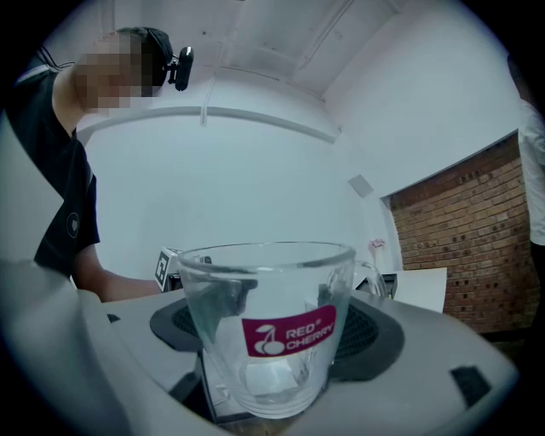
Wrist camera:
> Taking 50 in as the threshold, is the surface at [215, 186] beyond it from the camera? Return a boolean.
False
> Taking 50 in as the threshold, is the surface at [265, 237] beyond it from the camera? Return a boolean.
False
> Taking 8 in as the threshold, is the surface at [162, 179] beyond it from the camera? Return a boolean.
True
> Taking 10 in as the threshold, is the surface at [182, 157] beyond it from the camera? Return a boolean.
True
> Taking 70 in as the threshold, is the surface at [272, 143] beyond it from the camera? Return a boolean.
False
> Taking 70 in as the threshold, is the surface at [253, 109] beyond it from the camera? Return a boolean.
False
